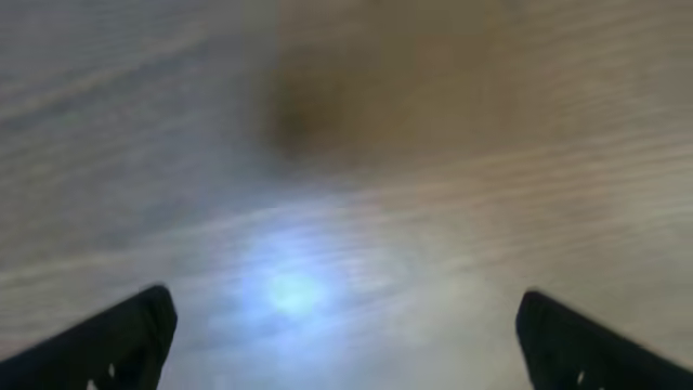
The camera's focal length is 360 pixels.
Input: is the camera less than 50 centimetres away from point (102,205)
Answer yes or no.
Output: yes
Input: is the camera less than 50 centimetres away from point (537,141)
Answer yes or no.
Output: yes
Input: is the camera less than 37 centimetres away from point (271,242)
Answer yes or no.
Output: yes
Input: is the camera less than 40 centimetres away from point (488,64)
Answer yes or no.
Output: yes
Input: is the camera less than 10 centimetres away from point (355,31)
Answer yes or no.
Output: no
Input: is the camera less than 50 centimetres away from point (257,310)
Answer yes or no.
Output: yes
